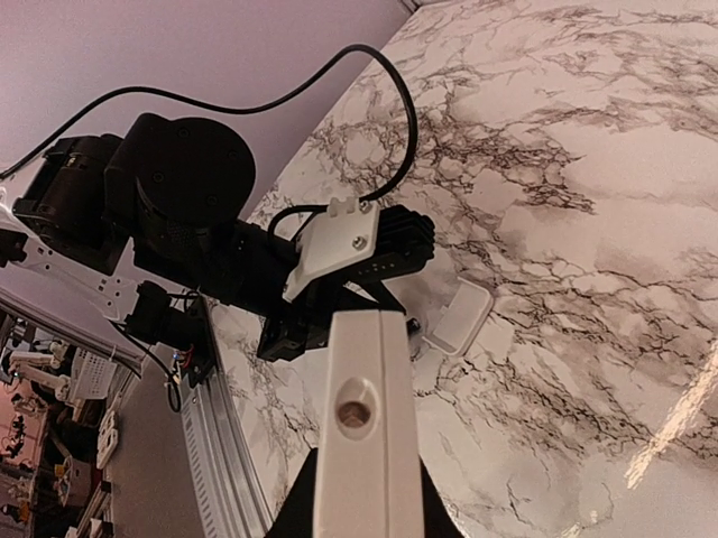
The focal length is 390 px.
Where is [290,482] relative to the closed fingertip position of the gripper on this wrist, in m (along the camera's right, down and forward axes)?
(-0.059, 0.152, 0.229)

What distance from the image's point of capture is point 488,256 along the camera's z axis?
0.294m

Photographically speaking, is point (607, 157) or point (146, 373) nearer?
point (607, 157)

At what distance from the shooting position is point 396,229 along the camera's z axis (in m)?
0.200

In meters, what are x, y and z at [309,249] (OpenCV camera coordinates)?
(-0.025, -0.010, 0.230)

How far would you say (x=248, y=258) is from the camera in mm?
235

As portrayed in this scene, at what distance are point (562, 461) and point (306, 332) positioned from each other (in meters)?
0.175

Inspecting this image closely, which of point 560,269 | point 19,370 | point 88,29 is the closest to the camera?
point 560,269

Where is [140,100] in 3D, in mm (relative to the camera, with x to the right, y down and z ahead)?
(-377, -299, 583)

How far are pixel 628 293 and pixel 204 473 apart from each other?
1.618ft

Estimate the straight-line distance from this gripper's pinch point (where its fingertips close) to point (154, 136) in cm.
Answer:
15.7

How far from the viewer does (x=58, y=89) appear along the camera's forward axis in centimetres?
50.7

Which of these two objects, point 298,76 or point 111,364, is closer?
point 298,76

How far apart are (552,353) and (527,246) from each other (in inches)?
3.43

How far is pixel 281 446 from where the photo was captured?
0.354m

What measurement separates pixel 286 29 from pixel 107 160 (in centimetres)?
59.5

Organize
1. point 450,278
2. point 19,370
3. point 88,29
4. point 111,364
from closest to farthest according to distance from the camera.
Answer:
1. point 450,278
2. point 88,29
3. point 111,364
4. point 19,370

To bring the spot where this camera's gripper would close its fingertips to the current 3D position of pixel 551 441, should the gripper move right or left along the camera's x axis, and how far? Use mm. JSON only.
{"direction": "right", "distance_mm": 119}

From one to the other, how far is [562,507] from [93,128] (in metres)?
0.804

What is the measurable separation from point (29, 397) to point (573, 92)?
4.008 metres

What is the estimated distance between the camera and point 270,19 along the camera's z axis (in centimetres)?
62.7

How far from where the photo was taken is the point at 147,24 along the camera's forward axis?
0.533 meters

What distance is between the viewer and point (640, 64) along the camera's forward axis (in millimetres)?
250

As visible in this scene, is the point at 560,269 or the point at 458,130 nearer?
the point at 560,269

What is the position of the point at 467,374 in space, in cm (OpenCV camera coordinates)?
(8.3, 7.7, 25.9)

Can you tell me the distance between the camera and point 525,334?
0.242 m

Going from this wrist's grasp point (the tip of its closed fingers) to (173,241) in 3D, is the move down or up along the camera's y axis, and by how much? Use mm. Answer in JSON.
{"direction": "up", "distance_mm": 63}
